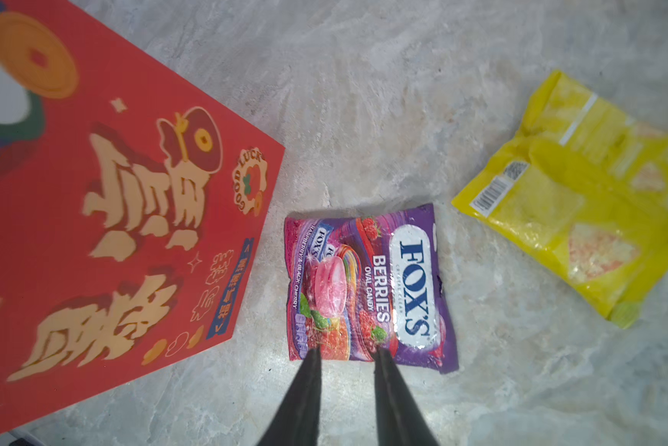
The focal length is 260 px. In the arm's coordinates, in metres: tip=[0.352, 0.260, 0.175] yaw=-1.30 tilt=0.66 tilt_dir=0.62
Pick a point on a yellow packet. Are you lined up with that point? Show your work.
Yellow packet: at (596, 189)
Where the gripper would land, going straight down: (384, 302)
Offset right in the image: about 0.155 m
Offset up in the image: about 0.079 m
Image right, in the arm's axes = (cos(yaw), sin(yaw)) = (cos(-1.30), sin(-1.30)) = (0.267, -0.964)
Image up, in the arm's axes = (-sin(yaw), cos(yaw)) = (0.964, 0.267)
Move = offset right * image right + offset up * image up = 0.155 * (0.267, -0.964) + 0.079 * (0.964, 0.267) = (0.118, -0.128) m
New position = tip + move = (0.352, 0.260) + (0.118, -0.128) = (0.470, 0.132) m
Distance to move = sqrt(0.118^2 + (-0.128)^2) = 0.174 m
Lined up (within 0.02 m)? 0.174 >= 0.02, so no
